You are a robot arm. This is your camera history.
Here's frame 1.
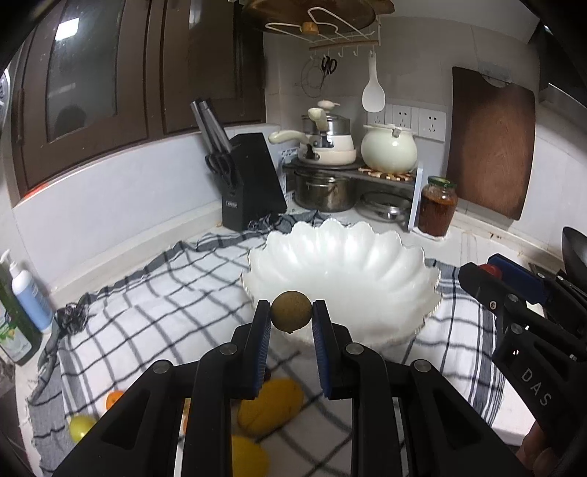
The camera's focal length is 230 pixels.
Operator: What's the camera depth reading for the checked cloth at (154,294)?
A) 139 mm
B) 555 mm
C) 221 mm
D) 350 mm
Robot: D)
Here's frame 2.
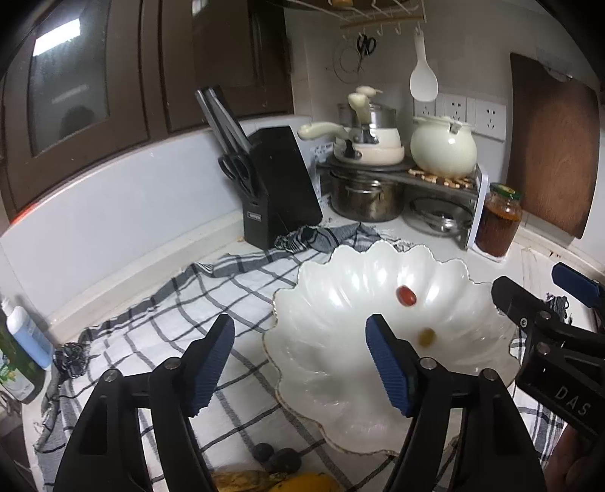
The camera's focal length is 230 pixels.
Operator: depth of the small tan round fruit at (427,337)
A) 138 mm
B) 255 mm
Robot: B)
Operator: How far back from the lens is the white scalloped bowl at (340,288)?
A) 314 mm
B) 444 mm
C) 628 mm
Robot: A)
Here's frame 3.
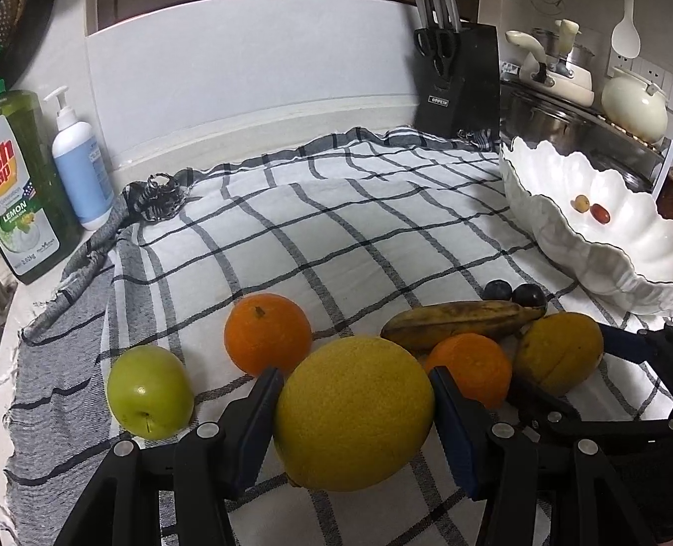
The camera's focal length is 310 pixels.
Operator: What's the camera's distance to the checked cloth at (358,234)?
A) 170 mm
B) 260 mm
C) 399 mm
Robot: B)
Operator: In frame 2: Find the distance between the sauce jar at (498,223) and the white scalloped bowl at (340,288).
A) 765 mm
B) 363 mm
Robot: B)
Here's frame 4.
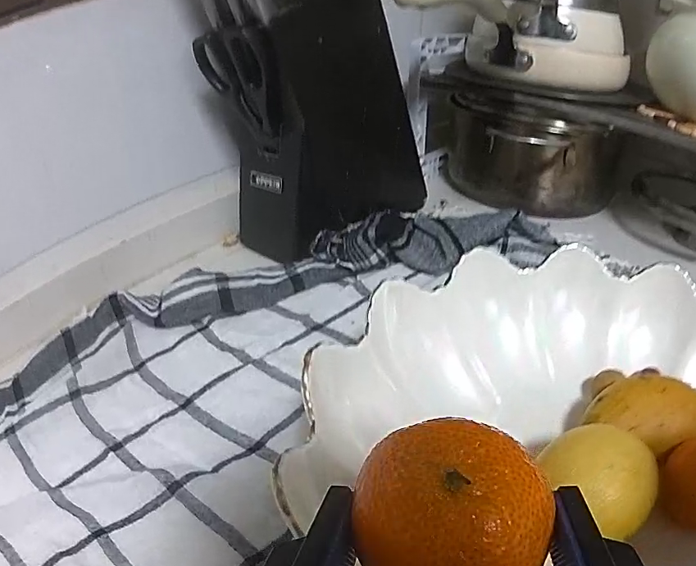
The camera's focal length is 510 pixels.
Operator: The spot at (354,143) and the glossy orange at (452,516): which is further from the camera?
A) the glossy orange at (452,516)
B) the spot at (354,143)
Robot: B)
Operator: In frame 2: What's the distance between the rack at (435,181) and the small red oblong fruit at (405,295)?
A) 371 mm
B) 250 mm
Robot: B)
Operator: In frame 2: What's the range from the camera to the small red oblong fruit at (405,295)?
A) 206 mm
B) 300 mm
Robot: B)
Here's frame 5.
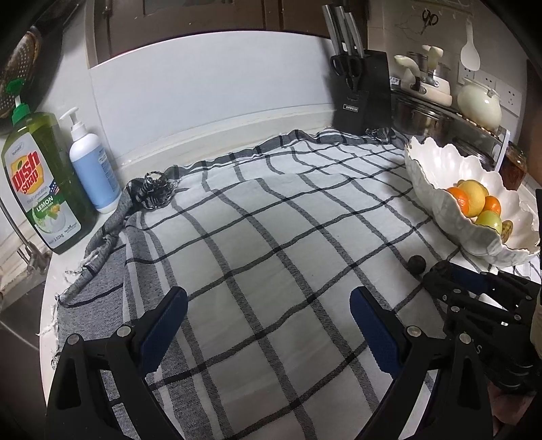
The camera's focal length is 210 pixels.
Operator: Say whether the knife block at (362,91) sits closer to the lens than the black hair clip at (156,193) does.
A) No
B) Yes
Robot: A)
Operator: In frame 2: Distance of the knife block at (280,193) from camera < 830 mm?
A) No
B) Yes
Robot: B)
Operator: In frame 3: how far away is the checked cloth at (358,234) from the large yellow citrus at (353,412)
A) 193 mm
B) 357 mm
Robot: A)
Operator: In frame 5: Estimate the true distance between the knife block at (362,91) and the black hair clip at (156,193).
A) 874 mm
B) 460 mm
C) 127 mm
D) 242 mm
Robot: B)
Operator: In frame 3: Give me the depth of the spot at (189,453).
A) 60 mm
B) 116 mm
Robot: A)
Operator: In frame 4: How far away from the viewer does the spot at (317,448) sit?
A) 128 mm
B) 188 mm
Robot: B)
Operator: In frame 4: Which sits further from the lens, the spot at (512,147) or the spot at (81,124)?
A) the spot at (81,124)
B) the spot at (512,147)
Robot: B)
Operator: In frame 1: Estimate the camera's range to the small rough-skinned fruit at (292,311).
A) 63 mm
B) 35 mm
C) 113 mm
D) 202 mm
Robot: C)
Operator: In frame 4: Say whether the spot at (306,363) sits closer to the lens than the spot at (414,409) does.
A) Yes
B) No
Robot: A)
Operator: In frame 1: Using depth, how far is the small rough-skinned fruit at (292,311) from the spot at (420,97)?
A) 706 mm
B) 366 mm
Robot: A)
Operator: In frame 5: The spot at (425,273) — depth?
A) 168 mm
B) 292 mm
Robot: A)
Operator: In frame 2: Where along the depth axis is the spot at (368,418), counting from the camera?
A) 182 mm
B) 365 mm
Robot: A)
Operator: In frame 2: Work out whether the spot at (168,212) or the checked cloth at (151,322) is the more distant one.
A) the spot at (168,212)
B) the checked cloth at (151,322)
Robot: A)
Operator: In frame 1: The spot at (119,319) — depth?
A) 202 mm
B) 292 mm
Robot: B)
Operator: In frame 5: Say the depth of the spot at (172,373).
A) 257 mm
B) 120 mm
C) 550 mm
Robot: B)
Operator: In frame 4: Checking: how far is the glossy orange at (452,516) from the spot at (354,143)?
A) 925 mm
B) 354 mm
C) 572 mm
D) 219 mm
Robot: B)
